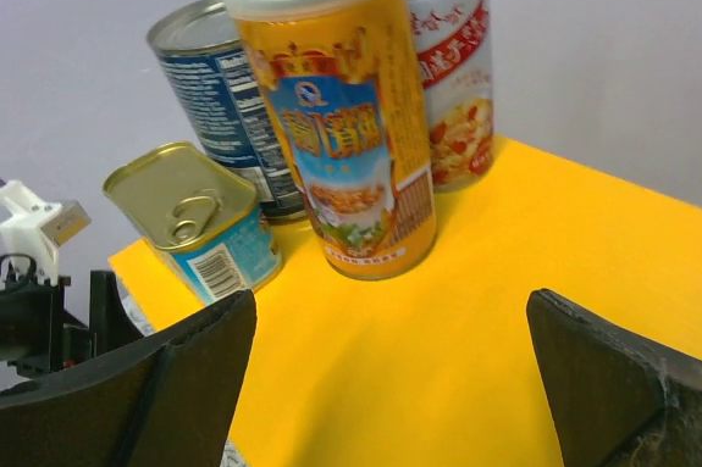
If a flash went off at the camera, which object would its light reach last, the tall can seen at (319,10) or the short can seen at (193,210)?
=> the short can
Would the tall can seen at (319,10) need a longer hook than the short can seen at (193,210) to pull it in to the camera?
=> no
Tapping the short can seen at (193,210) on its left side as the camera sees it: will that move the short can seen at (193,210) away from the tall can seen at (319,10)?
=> no
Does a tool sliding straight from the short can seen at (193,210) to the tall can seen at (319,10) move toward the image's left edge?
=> no
